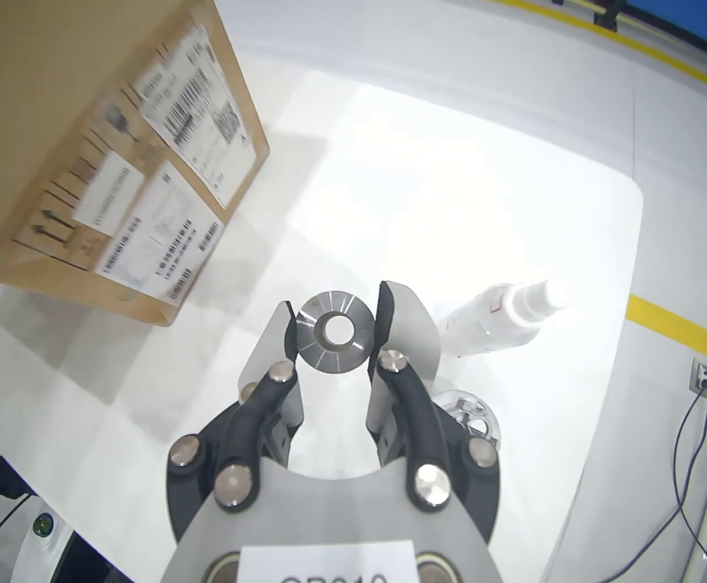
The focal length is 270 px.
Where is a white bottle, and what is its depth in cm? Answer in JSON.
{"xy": [497, 320], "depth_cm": 14.7}
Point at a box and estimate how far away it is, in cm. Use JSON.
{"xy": [111, 138], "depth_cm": 15.7}
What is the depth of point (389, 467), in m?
0.061
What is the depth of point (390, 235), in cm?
27.4
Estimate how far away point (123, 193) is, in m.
0.179
